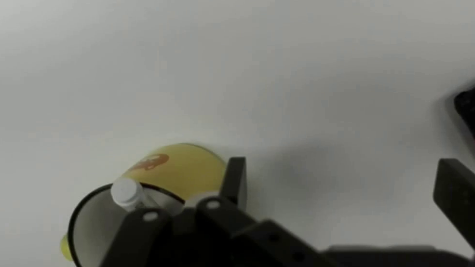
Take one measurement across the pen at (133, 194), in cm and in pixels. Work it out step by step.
True span ≈ 1.6 cm
Opposite edges: (120, 206), (143, 187)
Apparent span = sqrt((143 - 120)^2 + (206 - 187)^2) = 30 px
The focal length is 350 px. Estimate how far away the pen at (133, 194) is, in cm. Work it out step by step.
Depth = focal length * true span / apparent span = 350 * 1.6 / 30 = 18.7 cm
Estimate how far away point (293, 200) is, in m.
0.301
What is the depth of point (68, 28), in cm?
27.1
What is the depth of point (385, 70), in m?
0.260
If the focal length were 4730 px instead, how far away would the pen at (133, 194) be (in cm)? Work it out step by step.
Depth = focal length * true span / apparent span = 4730 * 1.6 / 30 = 252.3 cm
